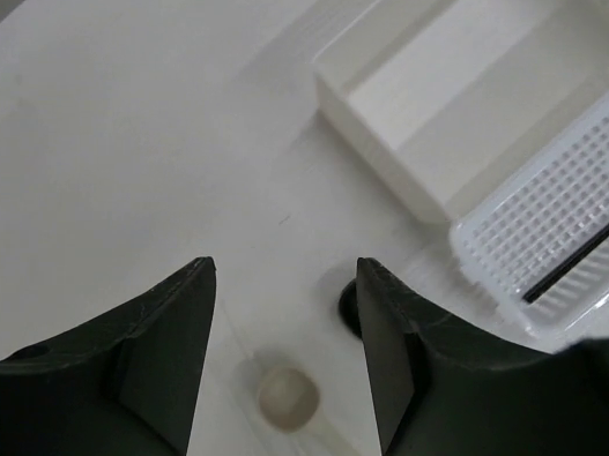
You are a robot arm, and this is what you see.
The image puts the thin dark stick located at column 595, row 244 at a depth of 32.6 centimeters.
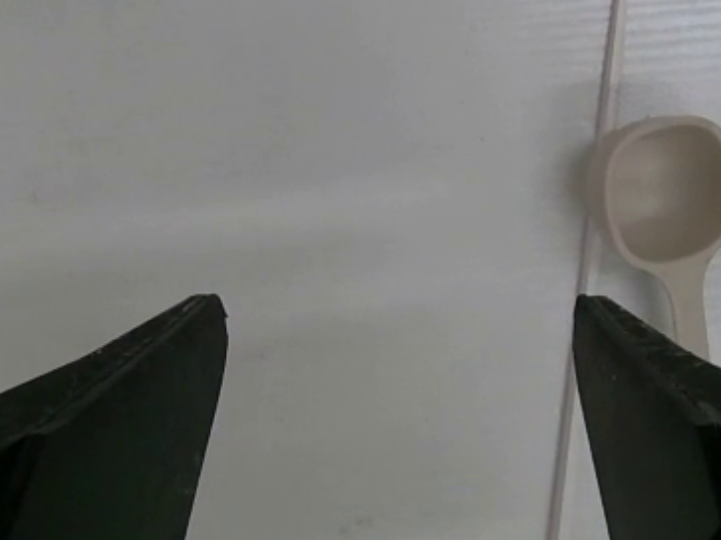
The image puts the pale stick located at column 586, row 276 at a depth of 26.0 centimeters.
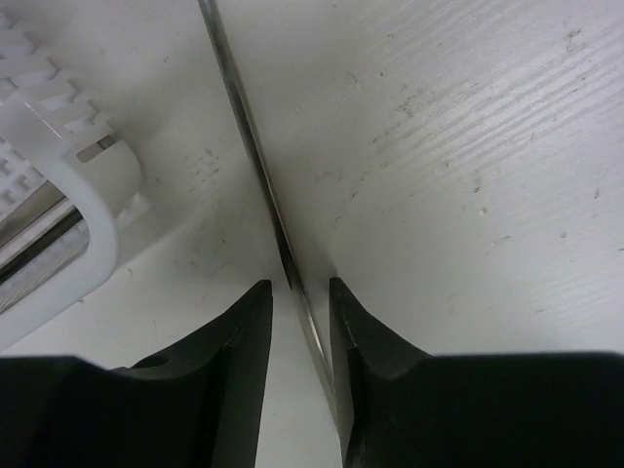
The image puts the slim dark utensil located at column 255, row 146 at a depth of 12.1 centimeters.
